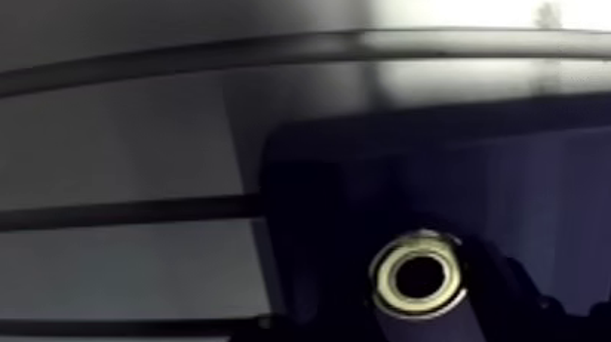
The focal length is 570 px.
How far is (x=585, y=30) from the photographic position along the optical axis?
157 millimetres

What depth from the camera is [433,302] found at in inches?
6.92

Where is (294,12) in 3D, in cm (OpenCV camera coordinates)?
(-0.3, -4.5, 15.8)

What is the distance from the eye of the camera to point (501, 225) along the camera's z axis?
0.179 metres

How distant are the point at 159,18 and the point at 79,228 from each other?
8.0cm

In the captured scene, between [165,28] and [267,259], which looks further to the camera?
[267,259]

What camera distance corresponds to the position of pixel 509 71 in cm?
16.4

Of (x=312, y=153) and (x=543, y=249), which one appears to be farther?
(x=543, y=249)

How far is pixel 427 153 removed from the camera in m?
0.170

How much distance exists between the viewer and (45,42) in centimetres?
16.1

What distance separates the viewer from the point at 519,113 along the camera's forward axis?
0.158m

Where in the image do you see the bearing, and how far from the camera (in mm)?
(389, 279), 174 mm

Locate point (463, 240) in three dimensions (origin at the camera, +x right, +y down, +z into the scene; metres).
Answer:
(0.051, 0.022, 0.179)

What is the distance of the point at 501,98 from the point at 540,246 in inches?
2.12

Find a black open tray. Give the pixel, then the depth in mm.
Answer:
(586,178), 171 mm

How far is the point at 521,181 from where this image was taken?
0.565 ft

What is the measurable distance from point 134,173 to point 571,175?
0.465ft

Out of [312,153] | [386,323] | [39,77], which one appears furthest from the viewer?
[386,323]

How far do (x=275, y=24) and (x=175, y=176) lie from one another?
0.058 metres
